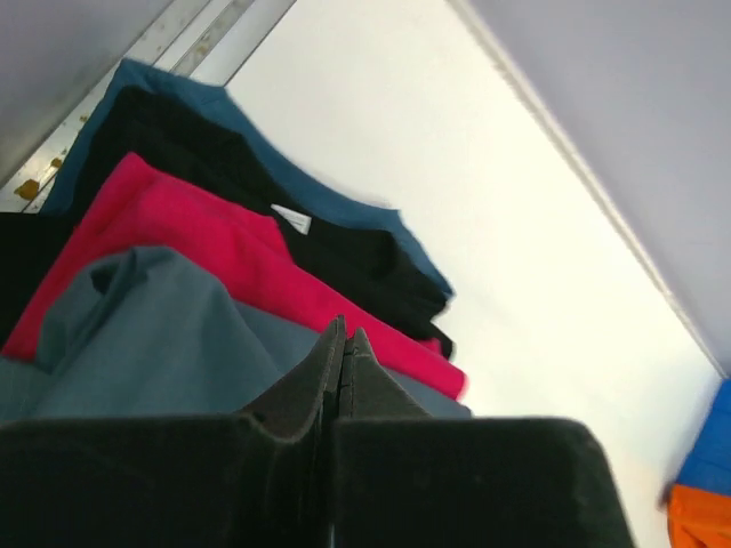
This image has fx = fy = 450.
* **can see the grey-blue shirt:** Y.
* **the magenta shirt located at column 227, row 250 distance from viewpoint:** 22.0 cm.
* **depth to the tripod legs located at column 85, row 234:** Can't see any tripod legs.
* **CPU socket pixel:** CPU socket not visible.
* **the black garment located at column 227, row 159/the surface at column 342, row 209 farther from lens:** The surface at column 342, row 209.
* **the surface at column 382, row 30 range from camera:** 34.3 cm.
